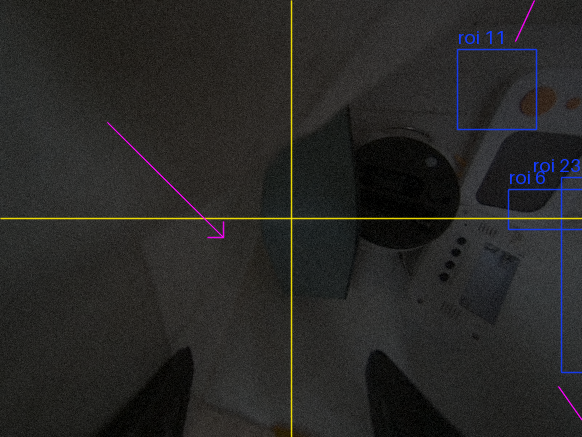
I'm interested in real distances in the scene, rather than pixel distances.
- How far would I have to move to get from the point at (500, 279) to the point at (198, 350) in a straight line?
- 9.3 in
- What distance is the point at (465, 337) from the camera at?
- 7.0 in
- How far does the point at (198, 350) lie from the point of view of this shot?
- 7.3 in
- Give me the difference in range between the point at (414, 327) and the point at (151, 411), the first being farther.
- 4.9 in
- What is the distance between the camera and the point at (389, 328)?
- 7.4 in
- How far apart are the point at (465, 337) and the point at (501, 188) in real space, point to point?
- 4.3 in
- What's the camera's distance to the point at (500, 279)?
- 7.7 in
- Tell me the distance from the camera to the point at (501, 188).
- 7.8 in
